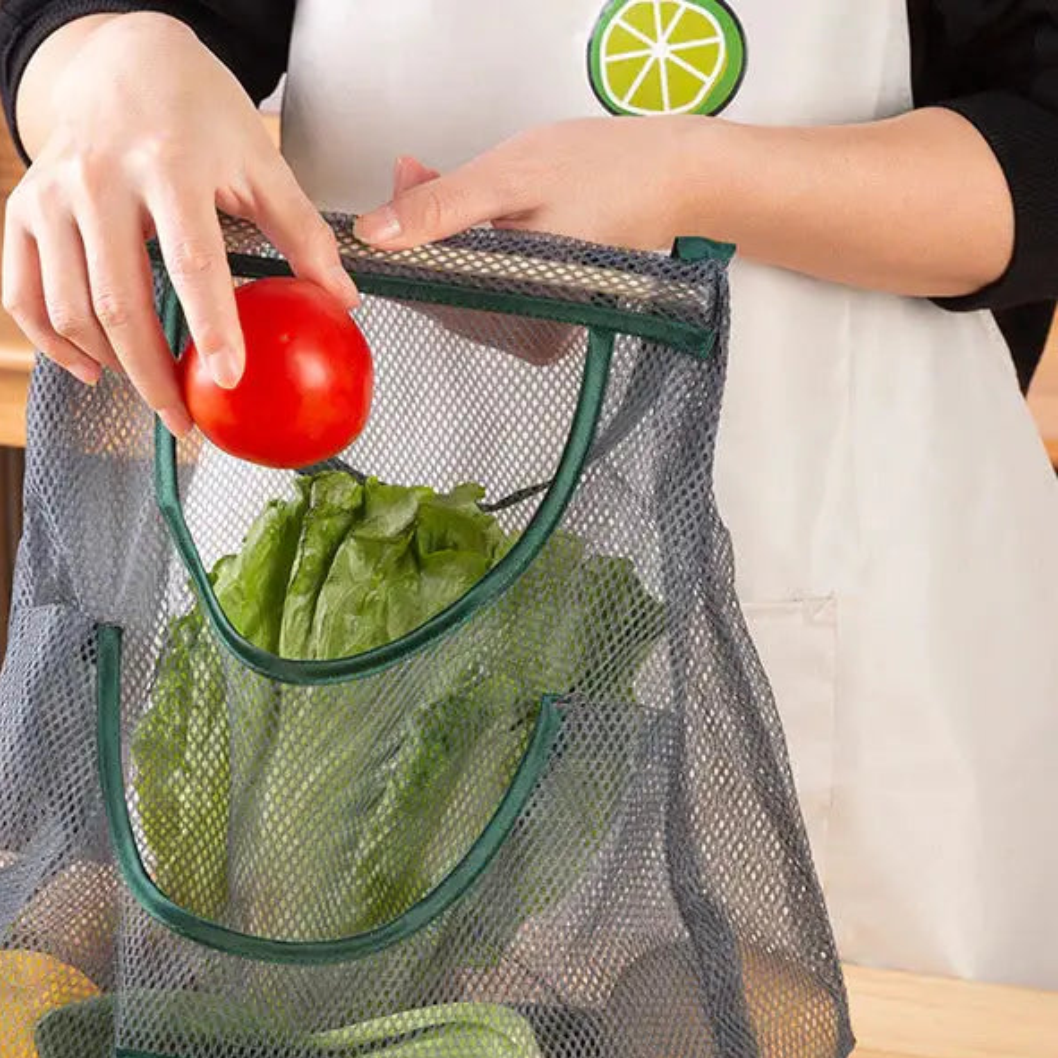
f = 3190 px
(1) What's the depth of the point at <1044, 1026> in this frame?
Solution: 133.4 cm
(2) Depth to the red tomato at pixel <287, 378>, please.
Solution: 106.4 cm
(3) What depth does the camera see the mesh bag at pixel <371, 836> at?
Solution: 112.8 cm
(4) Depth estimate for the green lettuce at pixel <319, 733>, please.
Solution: 111.7 cm
